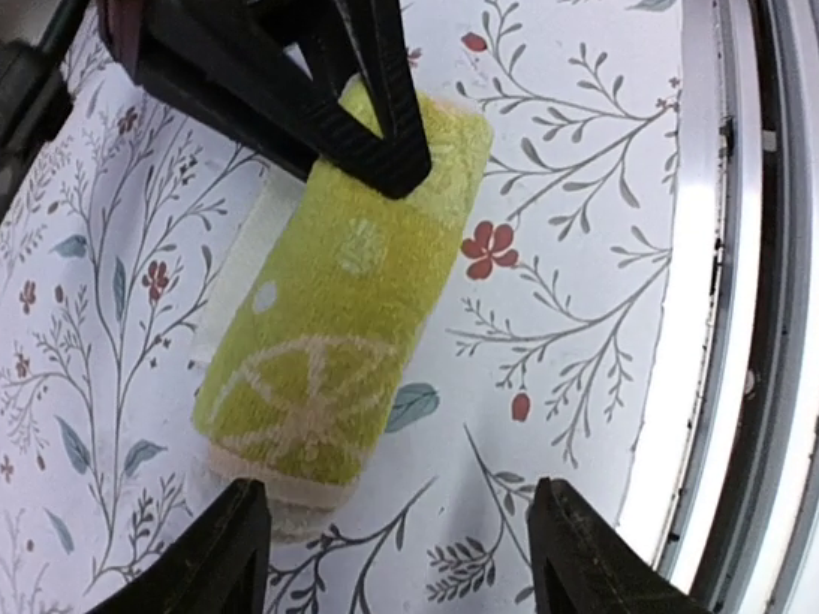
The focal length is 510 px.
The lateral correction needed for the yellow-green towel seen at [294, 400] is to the left.
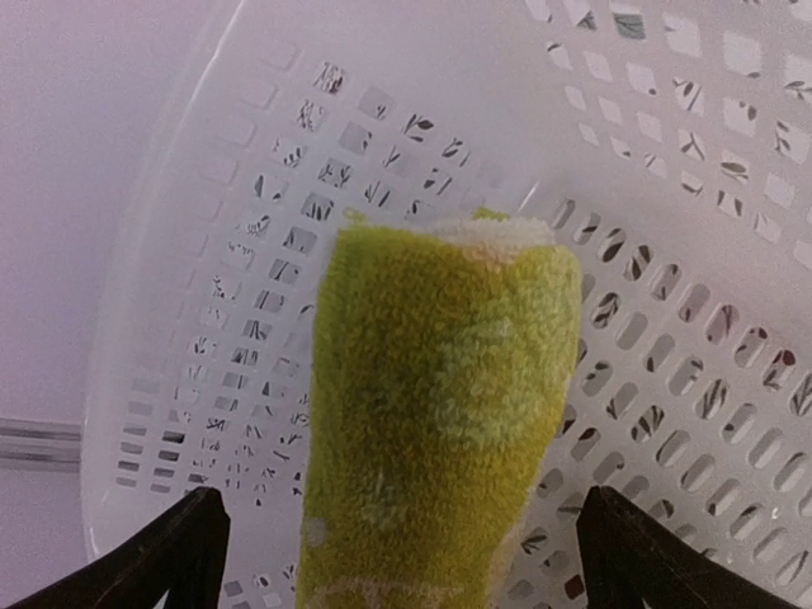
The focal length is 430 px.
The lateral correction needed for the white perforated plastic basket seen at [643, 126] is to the right.
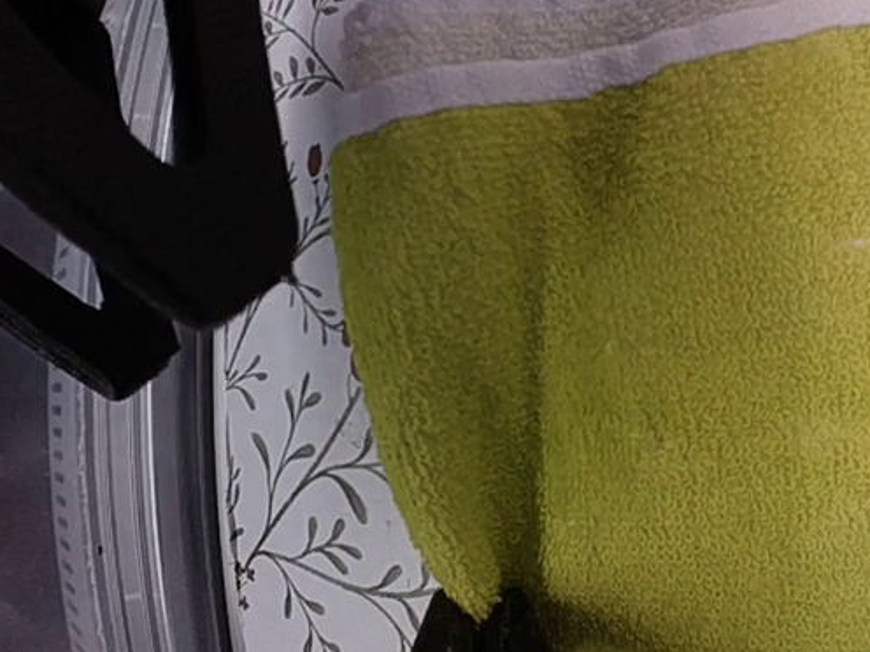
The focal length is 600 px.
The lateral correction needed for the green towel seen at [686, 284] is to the right.
